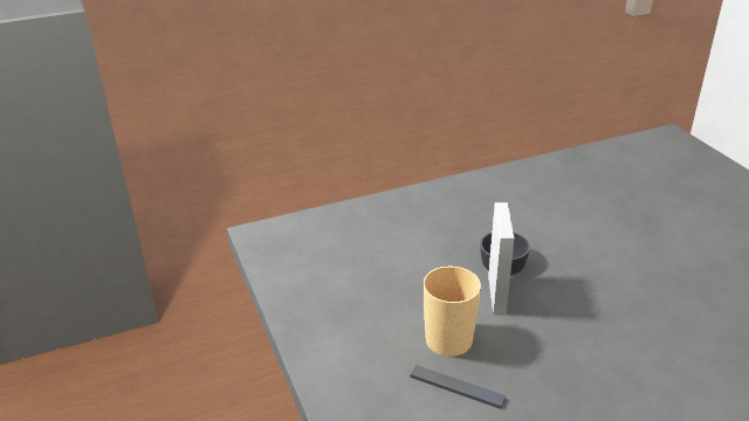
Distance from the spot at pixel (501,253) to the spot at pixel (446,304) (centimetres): 8.9 centimetres
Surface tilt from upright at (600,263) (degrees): 90°
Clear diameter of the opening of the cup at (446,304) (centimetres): 5.4 centimetres
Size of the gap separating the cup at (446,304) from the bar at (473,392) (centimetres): 2.7 centimetres
